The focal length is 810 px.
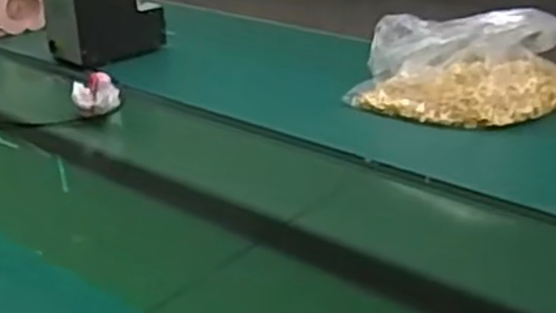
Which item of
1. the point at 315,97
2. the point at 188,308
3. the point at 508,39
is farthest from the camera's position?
the point at 315,97

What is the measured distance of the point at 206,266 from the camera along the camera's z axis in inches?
33.13

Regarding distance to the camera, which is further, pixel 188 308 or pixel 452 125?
pixel 452 125

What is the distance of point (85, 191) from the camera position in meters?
1.007

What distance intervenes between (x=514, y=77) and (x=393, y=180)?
285mm

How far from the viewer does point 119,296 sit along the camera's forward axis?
2.609 feet

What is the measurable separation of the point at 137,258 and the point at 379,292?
0.255m

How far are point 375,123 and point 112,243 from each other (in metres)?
0.462

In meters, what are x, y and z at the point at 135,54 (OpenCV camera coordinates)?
(-0.259, -0.186, 1.452)

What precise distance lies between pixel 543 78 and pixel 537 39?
5.9 centimetres

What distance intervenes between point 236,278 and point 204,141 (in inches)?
15.27

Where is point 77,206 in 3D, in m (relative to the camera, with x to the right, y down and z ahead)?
(-0.241, 0.060, 0.962)

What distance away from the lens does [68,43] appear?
139.8cm

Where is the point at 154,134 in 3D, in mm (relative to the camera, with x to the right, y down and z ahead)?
(-187, -33, 1219)

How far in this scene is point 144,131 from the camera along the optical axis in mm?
1233

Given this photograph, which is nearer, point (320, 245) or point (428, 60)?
point (320, 245)

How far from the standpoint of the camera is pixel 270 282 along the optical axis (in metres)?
0.818

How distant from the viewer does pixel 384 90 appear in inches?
46.45

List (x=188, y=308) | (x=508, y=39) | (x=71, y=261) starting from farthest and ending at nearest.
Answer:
(x=508, y=39) > (x=71, y=261) > (x=188, y=308)

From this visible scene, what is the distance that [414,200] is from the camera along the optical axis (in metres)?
0.976

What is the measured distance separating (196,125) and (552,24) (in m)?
0.532

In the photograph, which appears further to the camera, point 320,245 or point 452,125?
point 452,125

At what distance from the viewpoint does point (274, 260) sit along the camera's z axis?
2.820 feet
